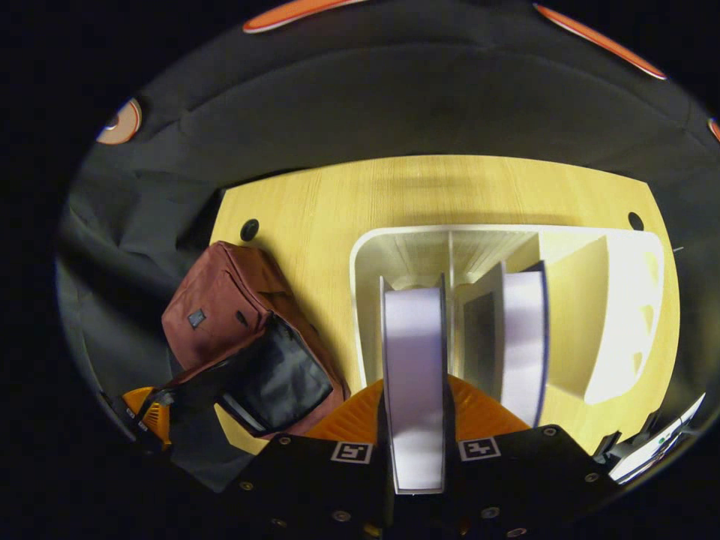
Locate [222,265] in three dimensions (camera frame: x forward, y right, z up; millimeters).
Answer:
(358, -231, 10)

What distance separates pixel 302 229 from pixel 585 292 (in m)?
0.46

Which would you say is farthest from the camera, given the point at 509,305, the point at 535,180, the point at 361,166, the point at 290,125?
the point at 361,166

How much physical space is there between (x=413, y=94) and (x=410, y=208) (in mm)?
227

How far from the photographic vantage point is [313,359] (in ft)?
1.14

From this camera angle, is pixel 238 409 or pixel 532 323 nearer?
pixel 532 323

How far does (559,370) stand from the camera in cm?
21.9

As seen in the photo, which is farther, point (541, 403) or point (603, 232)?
point (603, 232)

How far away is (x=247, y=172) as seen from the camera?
1.467 ft

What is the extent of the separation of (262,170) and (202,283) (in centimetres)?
27.8

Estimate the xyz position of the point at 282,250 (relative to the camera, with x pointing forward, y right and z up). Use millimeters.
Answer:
(458, -153, 44)

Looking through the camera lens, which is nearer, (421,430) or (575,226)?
(421,430)

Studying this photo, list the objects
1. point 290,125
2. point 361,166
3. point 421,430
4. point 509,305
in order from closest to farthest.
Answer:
point 421,430 → point 509,305 → point 290,125 → point 361,166

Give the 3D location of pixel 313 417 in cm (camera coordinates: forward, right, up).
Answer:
(33.1, -9.1, -27.3)

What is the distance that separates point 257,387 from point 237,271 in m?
0.25

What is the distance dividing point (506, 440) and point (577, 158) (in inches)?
18.63

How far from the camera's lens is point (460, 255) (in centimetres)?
24.3

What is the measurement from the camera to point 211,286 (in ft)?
1.21

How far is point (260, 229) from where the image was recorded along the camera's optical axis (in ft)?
1.60

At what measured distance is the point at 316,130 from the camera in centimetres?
29.5

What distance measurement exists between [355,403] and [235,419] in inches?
19.14

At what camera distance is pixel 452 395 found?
101 millimetres

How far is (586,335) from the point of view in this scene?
0.559ft
